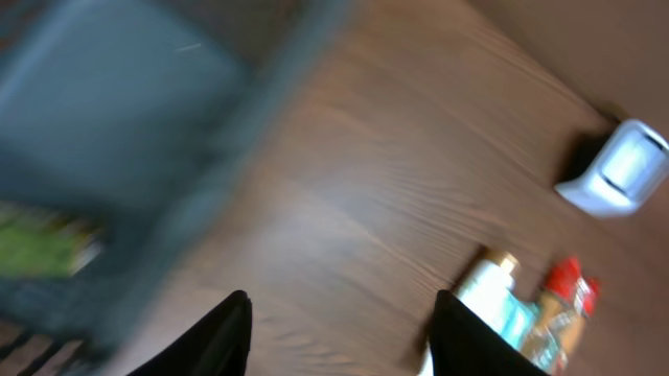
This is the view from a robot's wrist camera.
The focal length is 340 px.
the depth at the green packet?
A) 200 mm
B) 479 mm
C) 309 mm
Answer: C
Test item: indicate whether the green packet is located left or right of the gripper.
A) left
B) right
Answer: A
